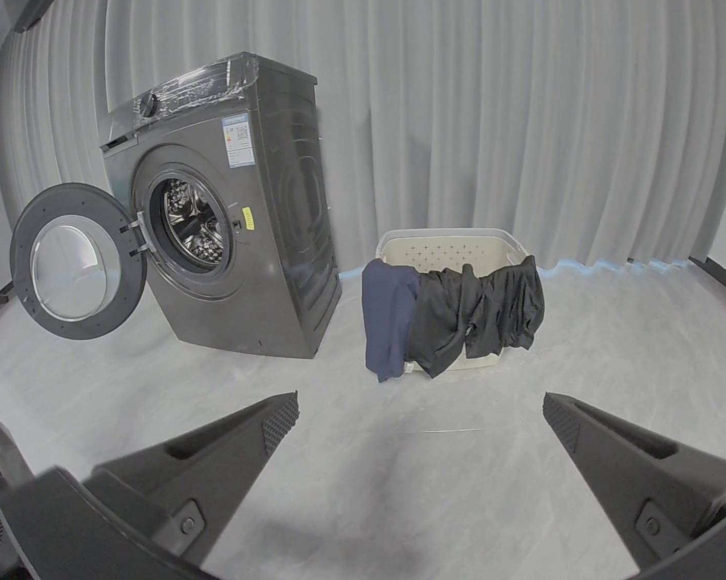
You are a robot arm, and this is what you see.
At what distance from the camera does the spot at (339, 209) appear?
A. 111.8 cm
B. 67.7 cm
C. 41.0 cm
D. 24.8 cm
A.
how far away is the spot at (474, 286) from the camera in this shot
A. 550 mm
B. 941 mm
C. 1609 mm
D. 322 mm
A.
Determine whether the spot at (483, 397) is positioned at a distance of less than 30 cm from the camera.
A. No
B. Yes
A.
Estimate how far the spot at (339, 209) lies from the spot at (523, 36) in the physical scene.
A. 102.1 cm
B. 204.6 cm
A.
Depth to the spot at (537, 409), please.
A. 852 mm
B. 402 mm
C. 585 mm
C.
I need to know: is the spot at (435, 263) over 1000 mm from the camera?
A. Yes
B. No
B.
